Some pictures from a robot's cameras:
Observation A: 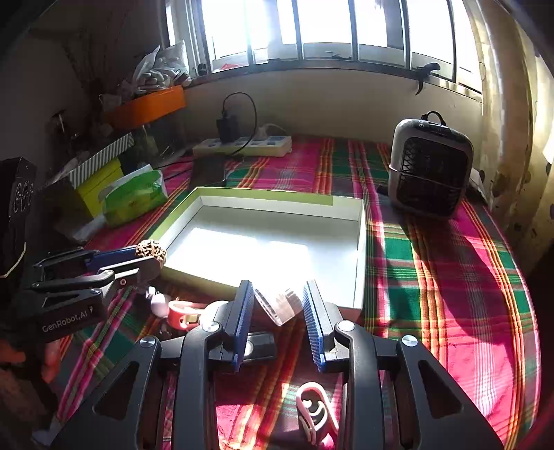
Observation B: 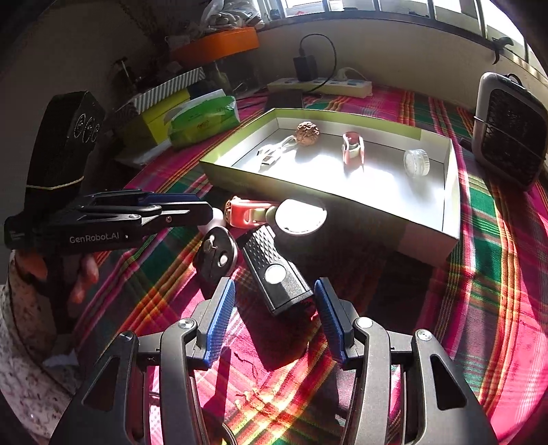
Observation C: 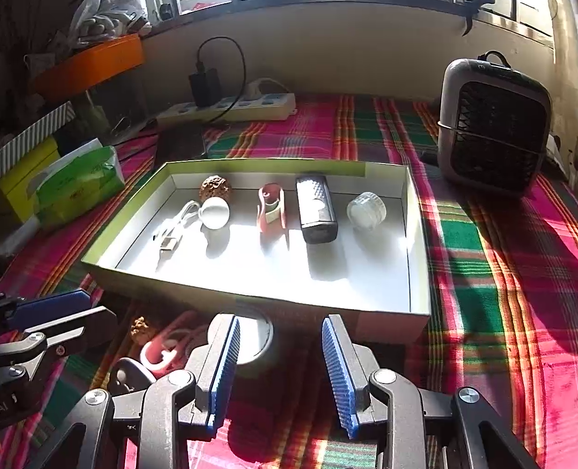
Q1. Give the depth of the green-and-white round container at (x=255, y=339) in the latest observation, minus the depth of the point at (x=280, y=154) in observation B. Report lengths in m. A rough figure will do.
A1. -0.11 meters

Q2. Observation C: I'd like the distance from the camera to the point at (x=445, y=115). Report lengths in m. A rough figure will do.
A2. 0.23 meters

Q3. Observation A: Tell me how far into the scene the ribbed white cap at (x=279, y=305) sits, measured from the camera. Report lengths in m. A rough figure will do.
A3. 0.11 meters

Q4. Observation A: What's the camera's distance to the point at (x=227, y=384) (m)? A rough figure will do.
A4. 0.14 meters

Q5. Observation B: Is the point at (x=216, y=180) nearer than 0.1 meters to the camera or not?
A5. No

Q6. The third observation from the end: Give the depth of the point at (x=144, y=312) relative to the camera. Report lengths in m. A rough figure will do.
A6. 0.20 meters

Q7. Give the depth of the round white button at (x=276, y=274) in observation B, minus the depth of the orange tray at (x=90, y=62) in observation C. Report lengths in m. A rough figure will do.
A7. -0.24 meters

